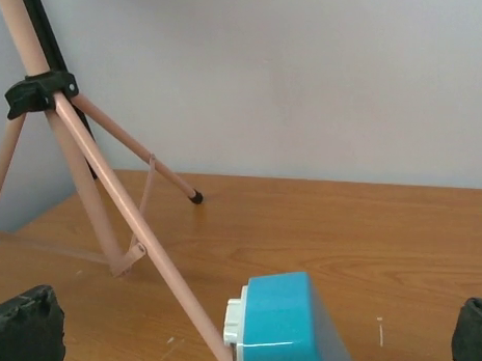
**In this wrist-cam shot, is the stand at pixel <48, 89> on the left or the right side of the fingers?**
left

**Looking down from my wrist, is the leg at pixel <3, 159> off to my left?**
yes

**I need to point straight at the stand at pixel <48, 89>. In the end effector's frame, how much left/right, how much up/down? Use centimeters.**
left 18.0 centimeters, down 2.5 centimeters

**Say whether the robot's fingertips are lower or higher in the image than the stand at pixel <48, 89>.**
lower

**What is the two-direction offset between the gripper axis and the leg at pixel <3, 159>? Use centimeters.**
left 23.9 centimeters, down 9.2 centimeters

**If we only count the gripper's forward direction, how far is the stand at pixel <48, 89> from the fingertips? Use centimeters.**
26.4 centimeters

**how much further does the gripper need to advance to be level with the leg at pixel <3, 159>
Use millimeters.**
264 millimeters

